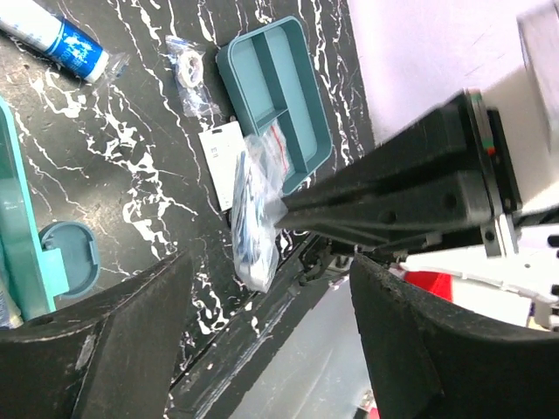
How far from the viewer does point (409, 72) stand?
2.173ft

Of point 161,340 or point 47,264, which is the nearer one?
point 161,340

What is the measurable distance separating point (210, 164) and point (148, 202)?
3.48 inches

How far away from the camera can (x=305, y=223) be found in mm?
203

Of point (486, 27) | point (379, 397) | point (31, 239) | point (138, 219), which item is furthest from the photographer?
point (486, 27)

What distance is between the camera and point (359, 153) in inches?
27.49

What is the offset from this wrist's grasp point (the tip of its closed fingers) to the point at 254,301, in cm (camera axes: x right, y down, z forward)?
(-2.6, 11.3, 35.5)

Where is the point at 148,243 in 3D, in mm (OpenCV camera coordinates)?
(-134, 34, 368)

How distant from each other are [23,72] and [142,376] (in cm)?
29.1

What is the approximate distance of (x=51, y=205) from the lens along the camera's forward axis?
29.5 centimetres

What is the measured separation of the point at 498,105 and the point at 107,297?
171 mm

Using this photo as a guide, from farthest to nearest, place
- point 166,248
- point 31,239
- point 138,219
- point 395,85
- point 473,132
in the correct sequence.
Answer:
point 395,85
point 166,248
point 138,219
point 31,239
point 473,132

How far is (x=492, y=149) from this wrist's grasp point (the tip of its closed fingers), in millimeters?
110

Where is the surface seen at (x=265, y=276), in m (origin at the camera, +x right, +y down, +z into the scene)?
(-0.004, 0.034, 0.182)

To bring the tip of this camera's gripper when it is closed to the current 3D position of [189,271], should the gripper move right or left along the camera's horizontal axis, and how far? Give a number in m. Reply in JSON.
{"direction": "left", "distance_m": 0.032}

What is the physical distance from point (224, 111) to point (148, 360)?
14.75 inches

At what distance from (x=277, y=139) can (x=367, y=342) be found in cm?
41.8

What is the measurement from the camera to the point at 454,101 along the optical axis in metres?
0.156

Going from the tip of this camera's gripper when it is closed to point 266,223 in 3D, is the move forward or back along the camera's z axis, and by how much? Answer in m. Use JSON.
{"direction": "forward", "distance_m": 0.046}

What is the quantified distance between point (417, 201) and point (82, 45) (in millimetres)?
281

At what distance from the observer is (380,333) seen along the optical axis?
0.097m

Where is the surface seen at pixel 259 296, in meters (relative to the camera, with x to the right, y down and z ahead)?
(-0.020, 0.127, 0.514)

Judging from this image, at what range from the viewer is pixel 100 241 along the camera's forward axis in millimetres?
329

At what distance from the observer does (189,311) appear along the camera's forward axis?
0.416 metres

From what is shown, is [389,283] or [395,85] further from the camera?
[395,85]

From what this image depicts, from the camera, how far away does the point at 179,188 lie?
1.281 ft

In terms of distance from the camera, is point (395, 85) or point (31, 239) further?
point (395, 85)
